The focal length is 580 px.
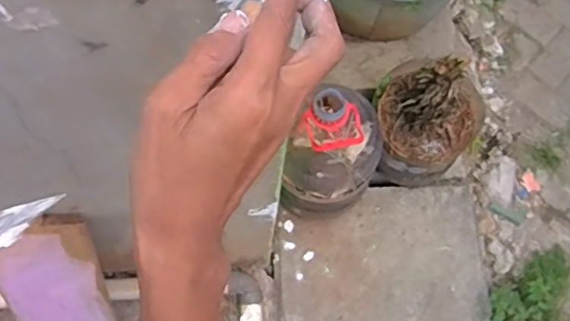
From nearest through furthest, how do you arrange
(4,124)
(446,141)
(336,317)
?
(4,124)
(446,141)
(336,317)

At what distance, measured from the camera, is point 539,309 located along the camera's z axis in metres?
1.325

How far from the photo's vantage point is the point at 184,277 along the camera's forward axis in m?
0.267

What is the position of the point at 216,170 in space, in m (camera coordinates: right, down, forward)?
(-0.030, 0.005, 0.260)

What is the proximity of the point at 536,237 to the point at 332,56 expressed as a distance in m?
1.378

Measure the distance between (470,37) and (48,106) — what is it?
1402 millimetres

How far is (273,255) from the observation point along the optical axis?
136.1cm

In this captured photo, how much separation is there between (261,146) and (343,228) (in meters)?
1.129

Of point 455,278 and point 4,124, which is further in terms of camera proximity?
point 455,278

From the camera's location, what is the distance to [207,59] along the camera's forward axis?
0.261m

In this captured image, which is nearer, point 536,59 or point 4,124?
point 4,124

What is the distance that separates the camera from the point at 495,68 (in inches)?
64.65

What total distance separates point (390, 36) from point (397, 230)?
0.468m

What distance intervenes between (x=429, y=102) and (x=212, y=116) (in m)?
0.867

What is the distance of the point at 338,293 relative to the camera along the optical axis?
52.43 inches

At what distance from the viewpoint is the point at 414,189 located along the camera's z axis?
4.621 ft

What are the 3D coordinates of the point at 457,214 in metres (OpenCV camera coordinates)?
(0.413, 0.128, 1.393)

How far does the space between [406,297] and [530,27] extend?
2.948ft

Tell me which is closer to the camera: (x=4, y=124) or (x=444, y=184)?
(x=4, y=124)

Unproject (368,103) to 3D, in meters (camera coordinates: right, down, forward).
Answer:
(0.174, -0.119, 1.221)

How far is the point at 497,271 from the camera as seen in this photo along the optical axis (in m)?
1.456

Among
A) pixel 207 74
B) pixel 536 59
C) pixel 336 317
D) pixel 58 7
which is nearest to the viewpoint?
pixel 207 74

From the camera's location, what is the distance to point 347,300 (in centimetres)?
132.8
